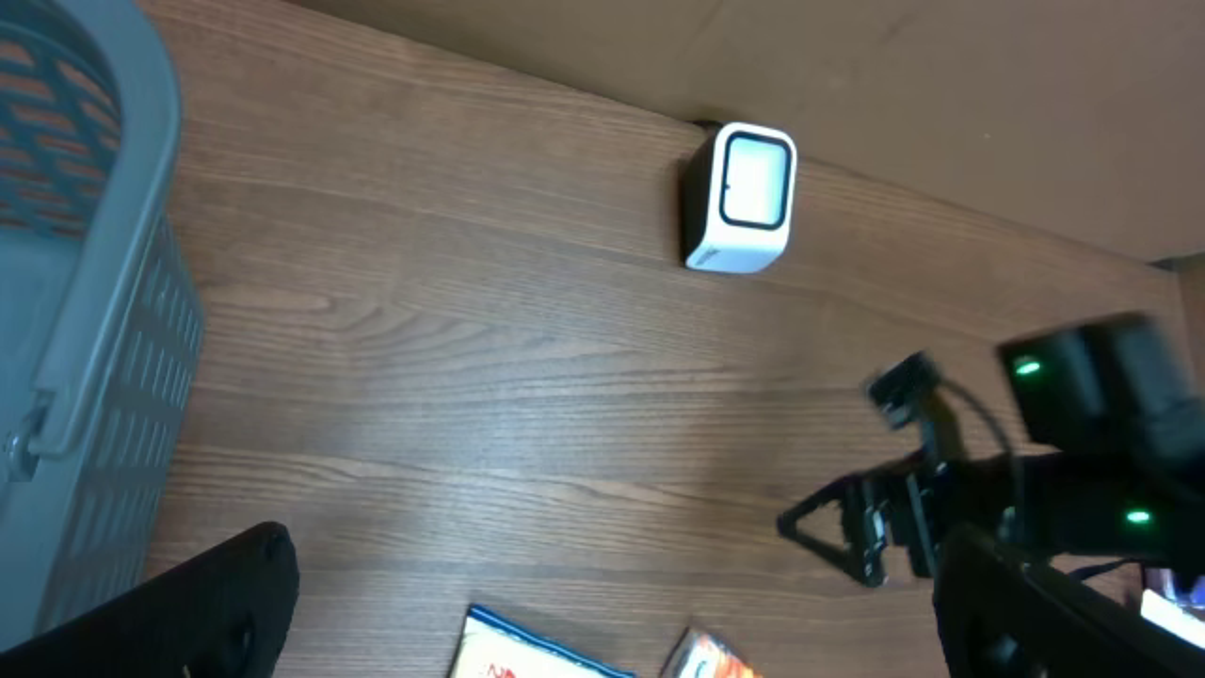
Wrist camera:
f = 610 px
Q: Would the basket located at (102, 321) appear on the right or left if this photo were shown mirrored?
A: right
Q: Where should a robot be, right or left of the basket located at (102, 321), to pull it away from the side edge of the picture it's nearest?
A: right
